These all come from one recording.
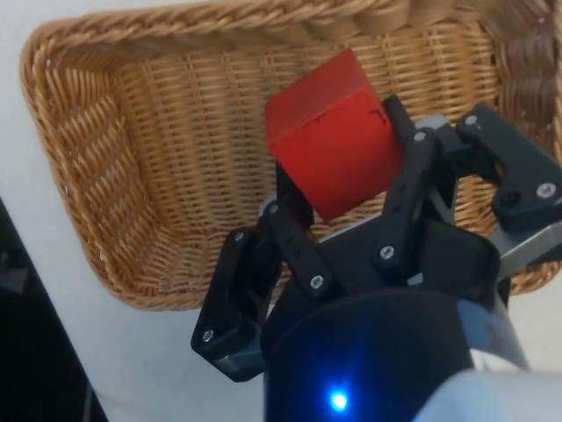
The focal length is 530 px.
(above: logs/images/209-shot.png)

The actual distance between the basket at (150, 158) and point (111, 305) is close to 16 centimetres.
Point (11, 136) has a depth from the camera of 39 centimetres.
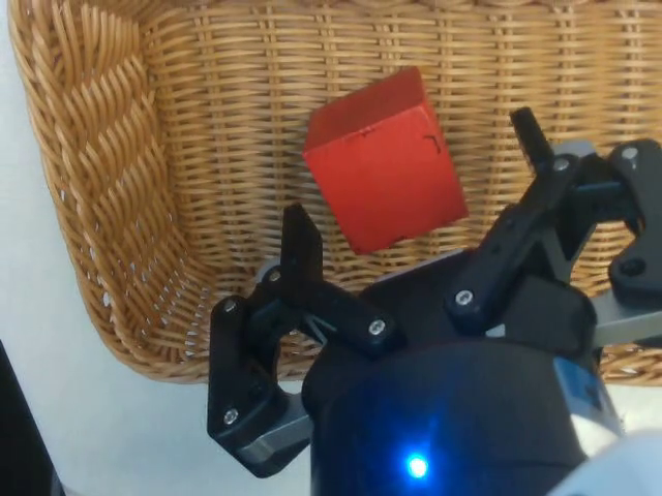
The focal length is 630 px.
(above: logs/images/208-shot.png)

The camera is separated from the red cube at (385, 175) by 24 centimetres.
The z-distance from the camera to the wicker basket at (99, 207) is 26 centimetres.
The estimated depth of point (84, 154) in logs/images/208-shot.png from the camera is 25 centimetres.
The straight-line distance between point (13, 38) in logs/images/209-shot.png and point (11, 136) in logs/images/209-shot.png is 7 centimetres.
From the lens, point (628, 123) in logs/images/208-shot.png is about 28 centimetres away.
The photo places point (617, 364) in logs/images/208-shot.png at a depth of 29 centimetres.
